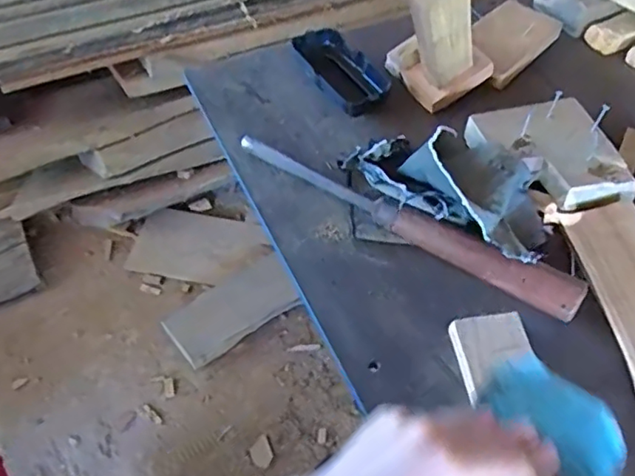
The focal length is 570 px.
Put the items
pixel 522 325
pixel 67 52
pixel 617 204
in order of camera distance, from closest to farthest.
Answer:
pixel 522 325
pixel 617 204
pixel 67 52

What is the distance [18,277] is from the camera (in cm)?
127.7

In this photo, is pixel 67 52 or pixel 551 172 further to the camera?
pixel 67 52

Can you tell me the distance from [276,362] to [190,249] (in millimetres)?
349

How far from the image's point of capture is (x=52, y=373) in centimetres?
118.7

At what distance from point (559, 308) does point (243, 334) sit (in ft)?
2.94

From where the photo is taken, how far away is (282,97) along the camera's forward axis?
54.7cm

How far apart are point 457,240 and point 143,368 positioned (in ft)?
3.01

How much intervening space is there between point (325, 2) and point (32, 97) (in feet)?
2.46

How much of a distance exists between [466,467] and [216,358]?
36.78 inches

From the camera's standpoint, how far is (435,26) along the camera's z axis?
45.8cm

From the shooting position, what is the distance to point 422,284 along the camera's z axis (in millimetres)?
415

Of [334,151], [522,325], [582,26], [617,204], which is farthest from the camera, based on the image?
[582,26]

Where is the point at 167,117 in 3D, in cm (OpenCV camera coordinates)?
(-34.3, -27.9, 138.0)

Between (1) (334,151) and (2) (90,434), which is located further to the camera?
(2) (90,434)

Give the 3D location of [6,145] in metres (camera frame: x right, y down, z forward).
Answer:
(-0.650, -0.193, 1.288)

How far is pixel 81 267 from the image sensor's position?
1.31 m

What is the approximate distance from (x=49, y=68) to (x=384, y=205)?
1069 millimetres

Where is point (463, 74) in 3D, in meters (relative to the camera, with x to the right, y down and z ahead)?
(0.135, -0.151, 0.520)

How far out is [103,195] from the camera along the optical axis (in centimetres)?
131.3

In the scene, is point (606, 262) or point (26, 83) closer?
point (606, 262)

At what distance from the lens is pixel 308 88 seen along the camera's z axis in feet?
1.76

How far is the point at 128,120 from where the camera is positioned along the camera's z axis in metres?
1.36
